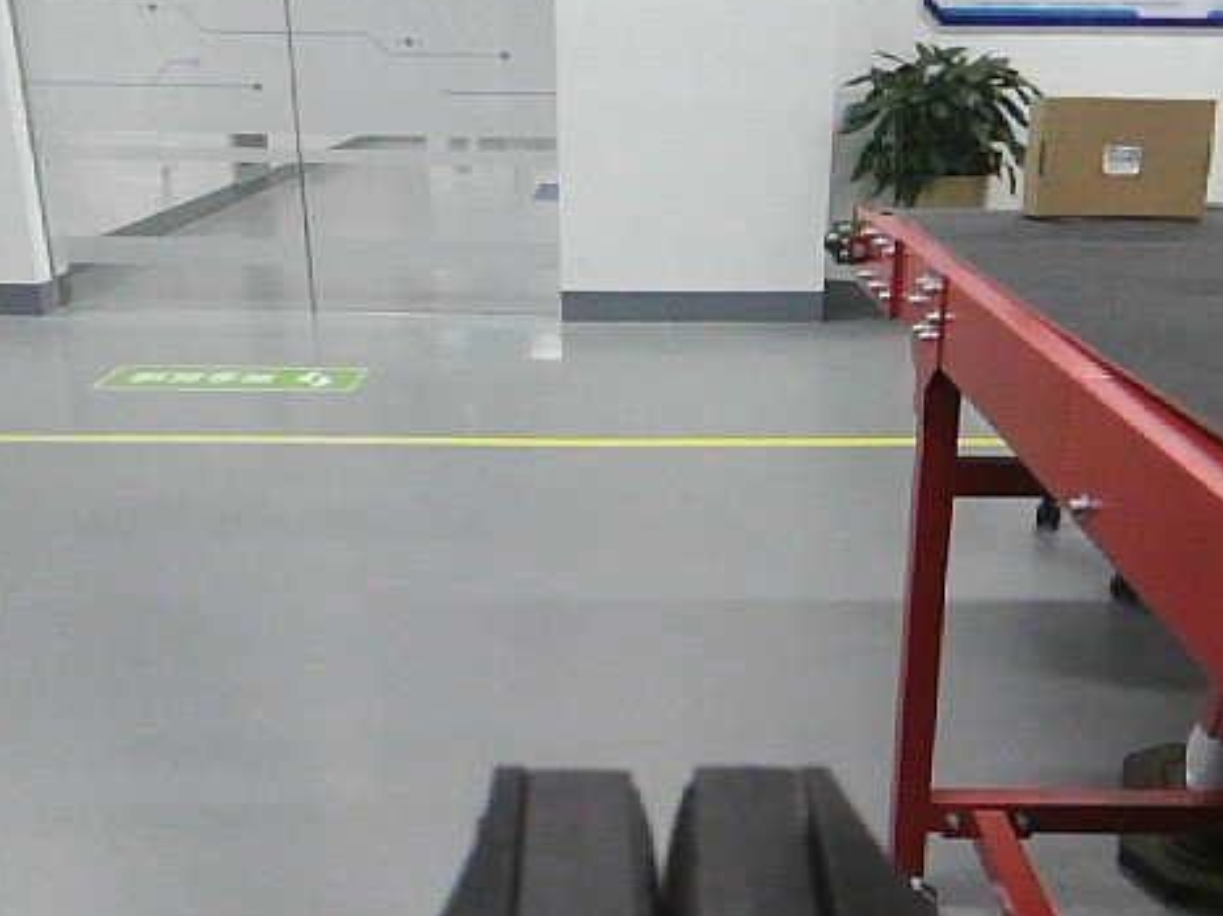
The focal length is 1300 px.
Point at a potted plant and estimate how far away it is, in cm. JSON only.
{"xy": [943, 111], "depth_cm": 419.5}
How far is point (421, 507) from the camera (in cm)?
280.8
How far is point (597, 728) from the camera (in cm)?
193.1
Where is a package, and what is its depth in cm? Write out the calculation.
Position in the image: (1108, 158)
Edges: (1027, 157), (1208, 157)
Size in the image = 1208 - 1027 = 181 px
Real size ≈ 21.8 cm
Depth = focal length * real size / size in the image = 1300 * 21.8 / 181 = 156.6 cm
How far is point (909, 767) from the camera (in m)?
1.523
